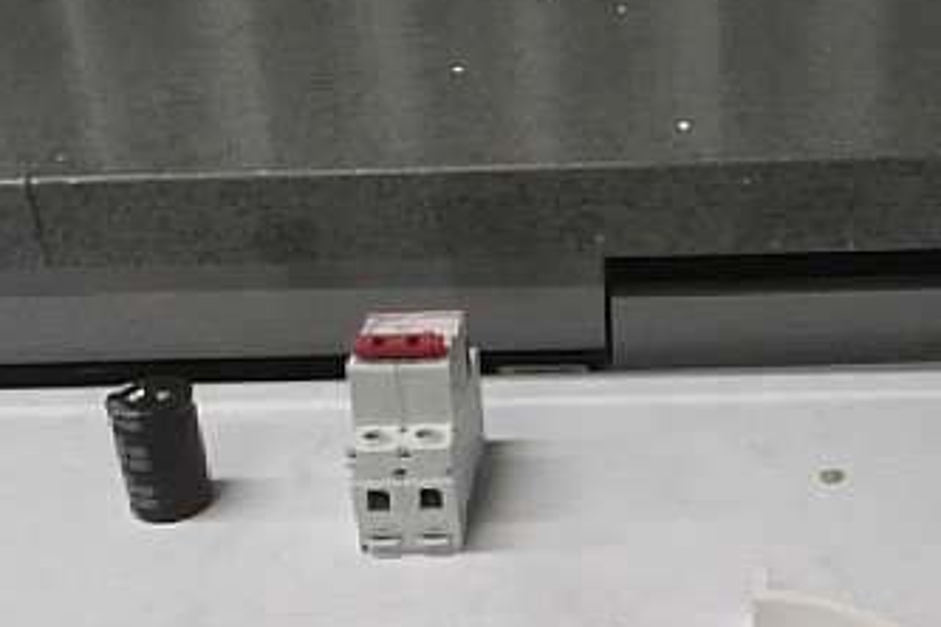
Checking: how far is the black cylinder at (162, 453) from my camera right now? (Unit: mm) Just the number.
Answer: 493
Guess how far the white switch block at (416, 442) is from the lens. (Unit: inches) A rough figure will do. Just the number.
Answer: 18
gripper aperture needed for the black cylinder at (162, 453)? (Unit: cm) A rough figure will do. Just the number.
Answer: 3
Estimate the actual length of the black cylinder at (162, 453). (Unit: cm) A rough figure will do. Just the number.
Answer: 5
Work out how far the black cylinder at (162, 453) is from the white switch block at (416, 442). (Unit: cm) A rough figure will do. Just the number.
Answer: 10
